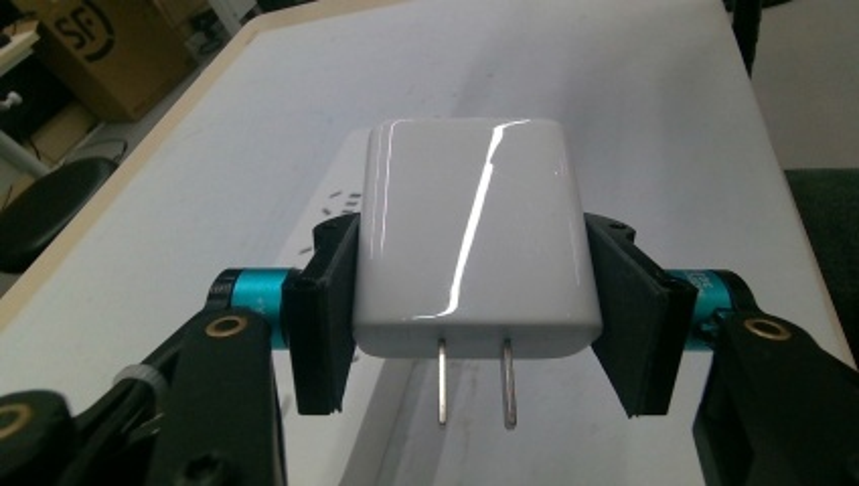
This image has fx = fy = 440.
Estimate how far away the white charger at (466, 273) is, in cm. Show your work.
Real size ~ 4.9 cm
Opposite edges: (357, 273), (592, 273)
Apparent size = 592 - 357 = 235 px
Distance = focal length * real size / apparent size = 440 * 4.9 / 235 = 9.2 cm
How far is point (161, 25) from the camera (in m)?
2.285
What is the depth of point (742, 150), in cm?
24.0
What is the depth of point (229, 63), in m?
0.531
